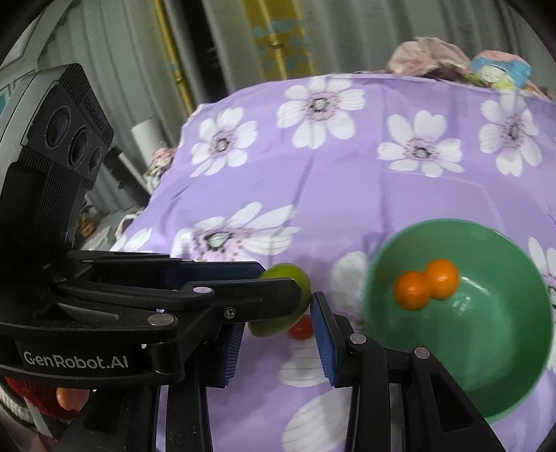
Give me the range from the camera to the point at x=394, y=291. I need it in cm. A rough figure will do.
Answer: 20 centimetres.
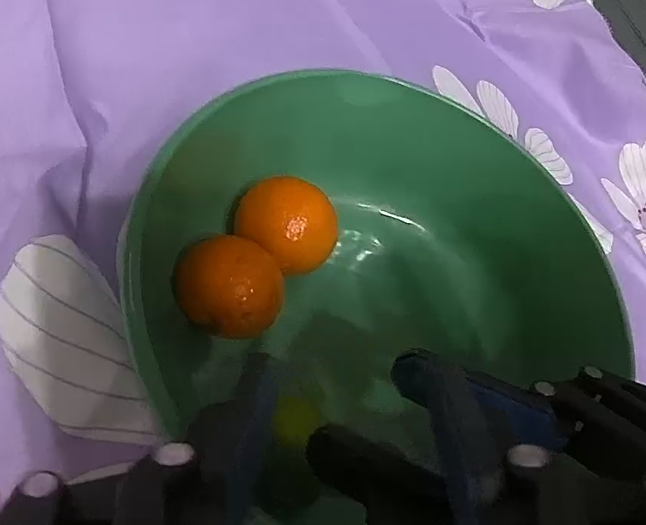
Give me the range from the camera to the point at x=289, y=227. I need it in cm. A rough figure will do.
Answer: 19 centimetres.
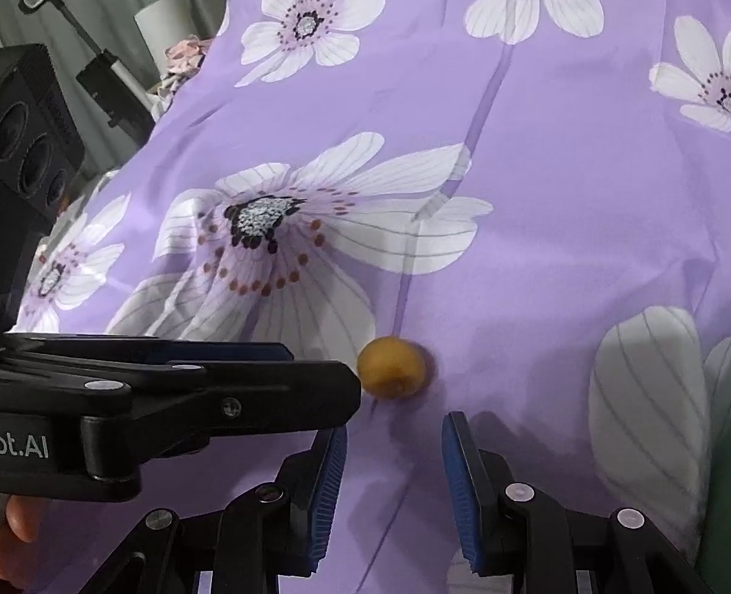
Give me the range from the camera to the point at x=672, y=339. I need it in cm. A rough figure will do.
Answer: 10 centimetres.
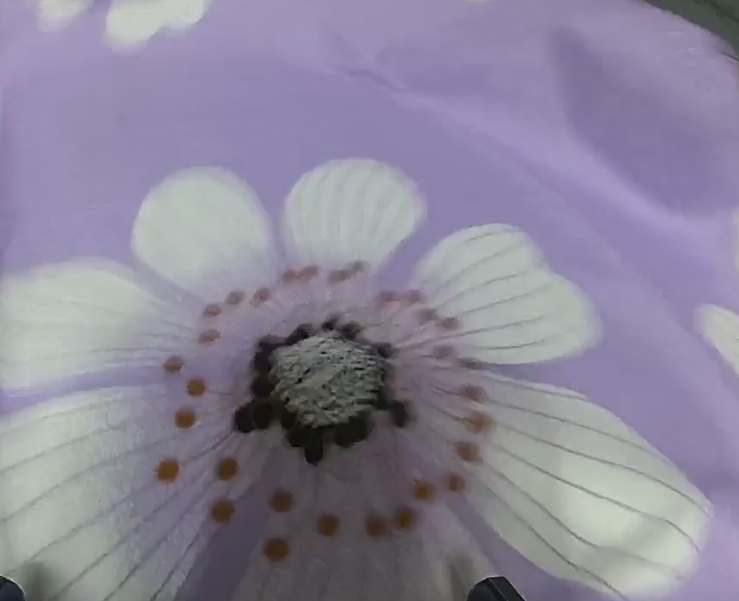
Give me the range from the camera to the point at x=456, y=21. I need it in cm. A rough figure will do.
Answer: 31 centimetres.
